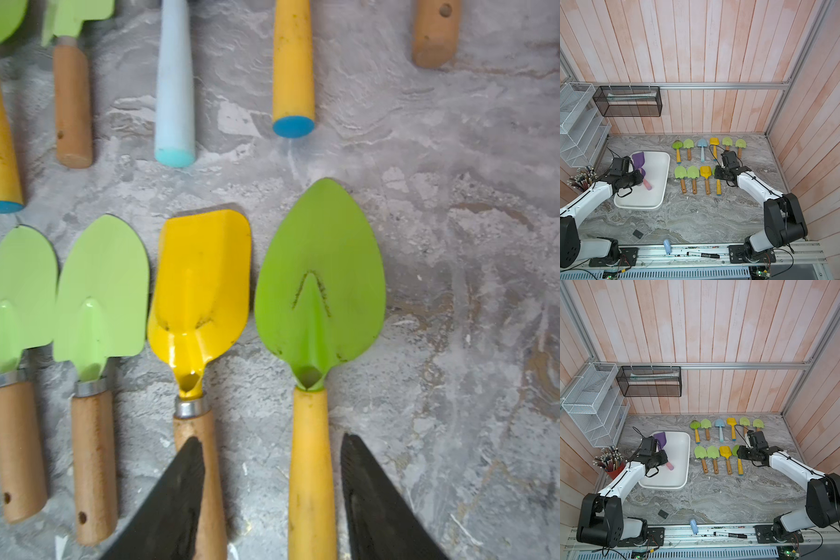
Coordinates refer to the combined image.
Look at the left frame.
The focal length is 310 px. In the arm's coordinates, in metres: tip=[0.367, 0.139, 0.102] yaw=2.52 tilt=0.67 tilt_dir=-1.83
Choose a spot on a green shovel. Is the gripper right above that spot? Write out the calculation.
Green shovel: at (322, 281)
Where the gripper would land: (311, 407)
Gap right in the image ≈ 0.006 m
Gap up in the image ≈ 0.059 m
Image right, in the arm's axes = (cos(yaw), sin(yaw)) = (cos(2.52), sin(2.52)) = (-0.813, 0.582)
Image up, in the arm's axes = (-sin(yaw), cos(yaw)) = (-0.582, -0.813)
Move = gap right × image right + gap up × image up = 0.006 × (-0.813, 0.582) + 0.059 × (-0.582, -0.813) = (-0.039, -0.044) m
Target = tip + move = (0.367, 0.139) + (-0.039, -0.044) = (0.328, 0.095) m
Distance to move = √((-0.039)² + (-0.044)²) = 0.059 m
Lined up (within 0.02 m)? 0.059 ≥ 0.02, so no
